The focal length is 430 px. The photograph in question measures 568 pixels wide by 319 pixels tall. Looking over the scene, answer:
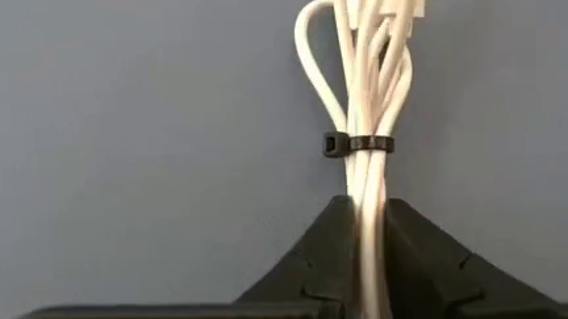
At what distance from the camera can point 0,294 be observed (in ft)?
0.391

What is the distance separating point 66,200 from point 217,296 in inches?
1.97

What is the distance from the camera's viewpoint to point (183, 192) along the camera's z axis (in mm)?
124

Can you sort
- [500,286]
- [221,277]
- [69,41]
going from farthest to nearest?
1. [69,41]
2. [221,277]
3. [500,286]

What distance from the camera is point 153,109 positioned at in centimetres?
13.1

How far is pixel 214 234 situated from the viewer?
0.121m

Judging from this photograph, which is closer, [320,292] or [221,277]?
[320,292]

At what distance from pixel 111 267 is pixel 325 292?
0.256 ft

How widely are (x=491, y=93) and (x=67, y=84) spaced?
0.427 ft

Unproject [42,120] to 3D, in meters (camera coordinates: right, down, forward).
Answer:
(-0.070, -0.012, 0.132)

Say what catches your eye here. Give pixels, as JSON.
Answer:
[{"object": "small black tie", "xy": [353, 145]}, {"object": "white cable", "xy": [368, 74]}]

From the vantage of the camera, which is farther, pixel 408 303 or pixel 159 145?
pixel 159 145

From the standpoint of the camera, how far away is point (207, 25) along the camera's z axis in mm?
138

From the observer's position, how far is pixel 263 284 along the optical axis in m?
0.064

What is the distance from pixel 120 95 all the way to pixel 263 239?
0.201ft

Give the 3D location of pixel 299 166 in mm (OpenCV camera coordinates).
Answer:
(5, 2, 124)

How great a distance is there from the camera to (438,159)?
4.84 inches

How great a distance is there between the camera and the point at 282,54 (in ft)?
0.439
